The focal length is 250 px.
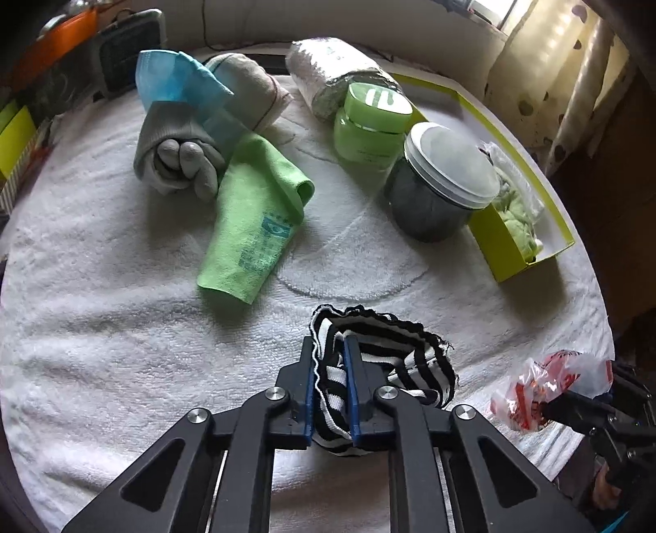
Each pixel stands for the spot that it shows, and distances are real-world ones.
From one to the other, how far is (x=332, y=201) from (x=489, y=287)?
0.447 feet

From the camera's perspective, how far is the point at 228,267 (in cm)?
12.1

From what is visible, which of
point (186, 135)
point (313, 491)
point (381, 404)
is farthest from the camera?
point (186, 135)

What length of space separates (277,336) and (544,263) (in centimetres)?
27.3

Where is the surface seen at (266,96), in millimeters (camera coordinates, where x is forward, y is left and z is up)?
(149, 45, 135)

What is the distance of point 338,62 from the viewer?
161mm

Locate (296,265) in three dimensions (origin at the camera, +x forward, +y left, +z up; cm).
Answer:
(14.5, 1.8, 0.8)

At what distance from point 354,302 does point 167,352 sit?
10.9 cm

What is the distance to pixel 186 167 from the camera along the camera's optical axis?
0.12 meters

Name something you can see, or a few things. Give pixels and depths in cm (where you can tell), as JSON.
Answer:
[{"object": "blue mask", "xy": [172, 81]}, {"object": "white towel", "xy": [103, 369]}, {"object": "grey jar", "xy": [443, 180], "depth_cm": 12.0}, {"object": "grey glove", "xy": [176, 159], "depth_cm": 11.8}, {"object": "green cloth", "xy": [254, 229], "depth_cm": 13.6}, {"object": "striped sock", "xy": [394, 361]}]

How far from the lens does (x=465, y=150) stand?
13.6 centimetres

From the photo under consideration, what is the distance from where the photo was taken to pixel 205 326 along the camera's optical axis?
12.2 centimetres

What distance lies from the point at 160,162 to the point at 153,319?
93 mm

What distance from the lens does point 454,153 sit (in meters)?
0.13

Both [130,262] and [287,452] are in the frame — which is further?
[130,262]

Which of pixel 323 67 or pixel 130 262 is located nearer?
pixel 130 262

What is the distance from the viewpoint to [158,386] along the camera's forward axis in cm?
10.4

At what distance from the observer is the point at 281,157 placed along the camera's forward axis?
0.15 meters
